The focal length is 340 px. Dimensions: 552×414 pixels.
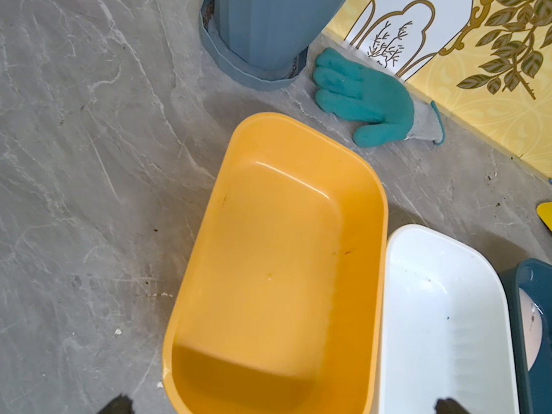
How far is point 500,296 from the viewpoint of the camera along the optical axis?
1.158 feet

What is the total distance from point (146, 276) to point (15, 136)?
0.15 metres

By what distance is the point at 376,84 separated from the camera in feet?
1.52

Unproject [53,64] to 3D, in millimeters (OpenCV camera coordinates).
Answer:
(-197, -118, 307)

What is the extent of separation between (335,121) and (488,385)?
1.058 ft

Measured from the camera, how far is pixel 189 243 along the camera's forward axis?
0.986 feet

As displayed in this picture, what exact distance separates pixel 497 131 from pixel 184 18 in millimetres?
539

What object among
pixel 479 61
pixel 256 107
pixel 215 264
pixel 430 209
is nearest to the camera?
pixel 215 264

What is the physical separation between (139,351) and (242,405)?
0.09 meters

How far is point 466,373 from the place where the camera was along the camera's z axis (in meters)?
0.35

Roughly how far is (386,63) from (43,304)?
0.54m

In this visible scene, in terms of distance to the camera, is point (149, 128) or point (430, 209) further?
point (430, 209)

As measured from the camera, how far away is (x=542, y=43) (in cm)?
46.9

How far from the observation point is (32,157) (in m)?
0.27

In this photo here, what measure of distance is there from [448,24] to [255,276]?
42.7cm

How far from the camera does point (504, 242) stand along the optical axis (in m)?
0.49

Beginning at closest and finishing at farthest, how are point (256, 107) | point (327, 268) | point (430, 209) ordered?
1. point (327, 268)
2. point (256, 107)
3. point (430, 209)

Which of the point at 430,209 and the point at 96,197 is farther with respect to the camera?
the point at 430,209

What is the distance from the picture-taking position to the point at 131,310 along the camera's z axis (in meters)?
0.26

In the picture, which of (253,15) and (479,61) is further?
(479,61)

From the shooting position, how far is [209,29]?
0.39 metres

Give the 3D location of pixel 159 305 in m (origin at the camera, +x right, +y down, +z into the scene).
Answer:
(-0.095, 0.076, 0.272)

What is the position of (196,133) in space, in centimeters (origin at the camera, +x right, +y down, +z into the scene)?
(-8.0, -6.8, 34.2)
